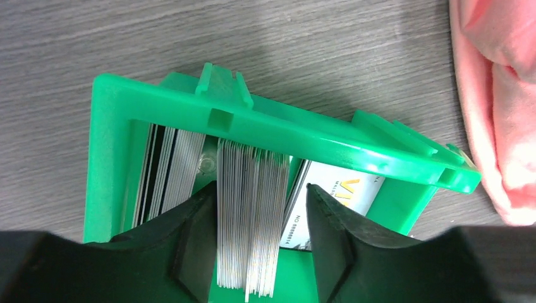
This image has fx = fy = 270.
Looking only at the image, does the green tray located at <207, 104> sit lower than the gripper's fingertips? no
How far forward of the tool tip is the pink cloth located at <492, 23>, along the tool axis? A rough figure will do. 5 centimetres
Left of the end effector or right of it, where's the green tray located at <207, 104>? left
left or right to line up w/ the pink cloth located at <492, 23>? right
